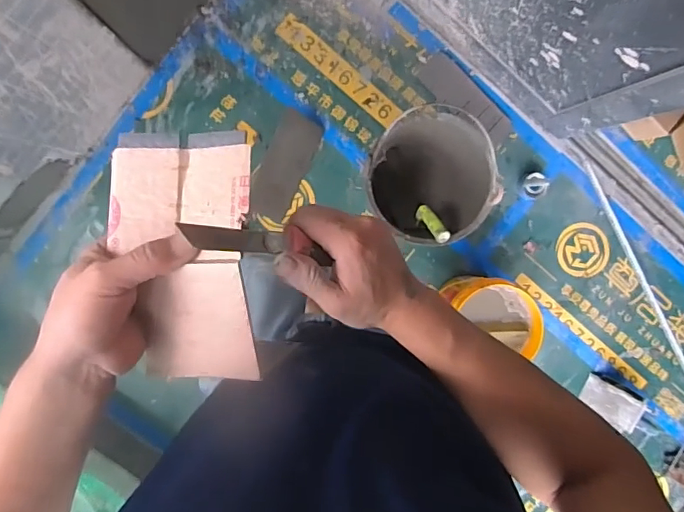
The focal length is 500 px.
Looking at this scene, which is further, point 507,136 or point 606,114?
point 507,136

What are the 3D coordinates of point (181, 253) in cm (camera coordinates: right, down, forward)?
(-11.0, -0.1, 34.3)

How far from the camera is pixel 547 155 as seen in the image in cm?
140.9

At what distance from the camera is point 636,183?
1.435 m

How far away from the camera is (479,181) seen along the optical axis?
4.039 feet

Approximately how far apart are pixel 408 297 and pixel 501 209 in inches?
44.20

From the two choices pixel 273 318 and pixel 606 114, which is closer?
pixel 273 318

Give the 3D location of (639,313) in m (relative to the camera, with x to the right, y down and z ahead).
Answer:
(0.909, 0.176, 1.502)

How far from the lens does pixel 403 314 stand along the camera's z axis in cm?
41.5

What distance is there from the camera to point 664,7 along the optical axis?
0.814 m

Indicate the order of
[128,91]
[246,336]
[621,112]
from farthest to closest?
[128,91], [621,112], [246,336]

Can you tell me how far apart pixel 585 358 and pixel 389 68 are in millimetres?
1023

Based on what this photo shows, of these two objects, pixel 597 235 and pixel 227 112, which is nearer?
pixel 227 112

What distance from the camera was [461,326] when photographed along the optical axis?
1.390ft

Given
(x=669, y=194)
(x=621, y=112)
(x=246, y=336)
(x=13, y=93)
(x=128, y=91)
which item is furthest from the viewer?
(x=669, y=194)

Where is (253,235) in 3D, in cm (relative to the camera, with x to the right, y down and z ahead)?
(-6.2, -1.4, 34.8)

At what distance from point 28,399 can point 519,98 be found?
4.482 ft

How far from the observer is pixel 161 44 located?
124.5 cm

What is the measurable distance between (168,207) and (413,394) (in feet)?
0.773

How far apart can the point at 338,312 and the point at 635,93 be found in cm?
96.9

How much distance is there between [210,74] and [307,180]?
1.243 ft

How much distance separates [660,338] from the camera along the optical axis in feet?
4.995

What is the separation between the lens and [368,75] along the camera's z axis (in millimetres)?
1362
